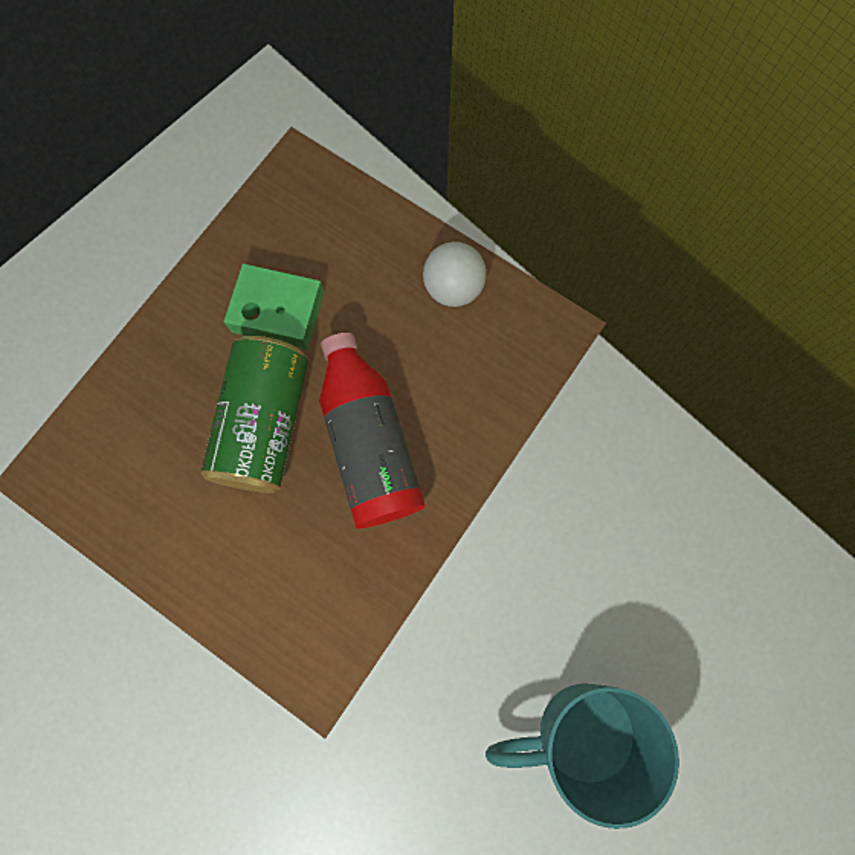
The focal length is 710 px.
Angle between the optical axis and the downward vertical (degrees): 13
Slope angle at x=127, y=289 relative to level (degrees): 0
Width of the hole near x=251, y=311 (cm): 1.7
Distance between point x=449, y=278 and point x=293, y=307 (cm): 14.1
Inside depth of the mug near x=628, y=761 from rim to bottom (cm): 8.2
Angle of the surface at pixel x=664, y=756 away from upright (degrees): 4
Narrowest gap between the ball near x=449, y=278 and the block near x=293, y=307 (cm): 9.3
